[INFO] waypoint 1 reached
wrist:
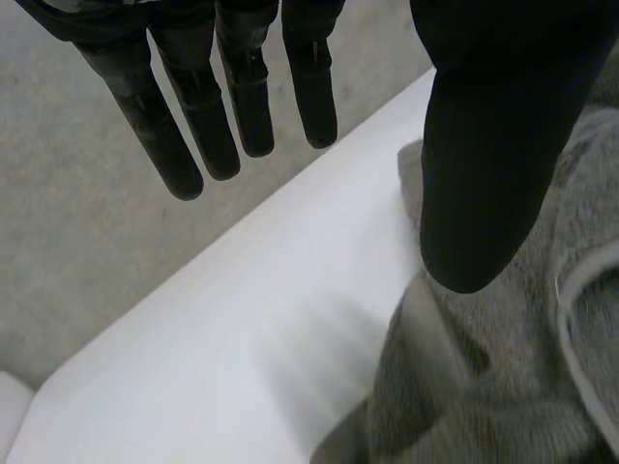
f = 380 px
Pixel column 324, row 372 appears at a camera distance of twenty-eight centimetres.
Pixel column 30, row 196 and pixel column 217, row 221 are twenty-nine centimetres apart.
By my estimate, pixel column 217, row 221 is seventy centimetres from the camera.
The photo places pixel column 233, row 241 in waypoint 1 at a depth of sixty-four centimetres.
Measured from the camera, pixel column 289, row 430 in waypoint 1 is twenty-six centimetres away.
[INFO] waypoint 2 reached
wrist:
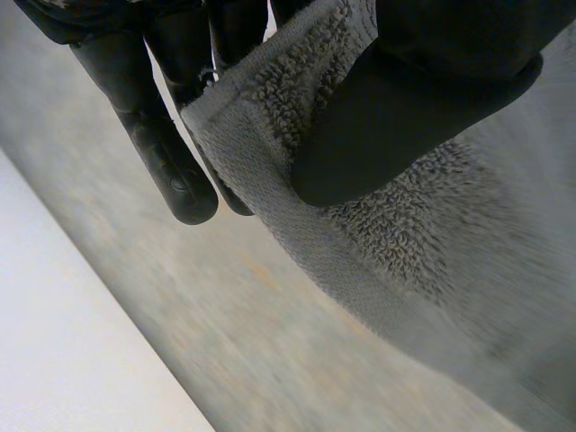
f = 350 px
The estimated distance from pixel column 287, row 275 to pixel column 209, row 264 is nineteen centimetres.
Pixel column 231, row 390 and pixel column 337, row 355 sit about twenty-seven centimetres from each other.
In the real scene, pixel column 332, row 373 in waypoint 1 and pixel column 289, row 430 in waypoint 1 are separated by five centimetres, point to point.
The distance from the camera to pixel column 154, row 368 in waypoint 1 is forty-four centimetres.
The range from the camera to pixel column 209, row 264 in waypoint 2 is seventy-three centimetres.
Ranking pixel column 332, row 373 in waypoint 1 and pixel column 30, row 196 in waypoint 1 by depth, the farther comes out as pixel column 30, row 196 in waypoint 1.
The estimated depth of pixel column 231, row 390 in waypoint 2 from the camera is seventy-one centimetres.
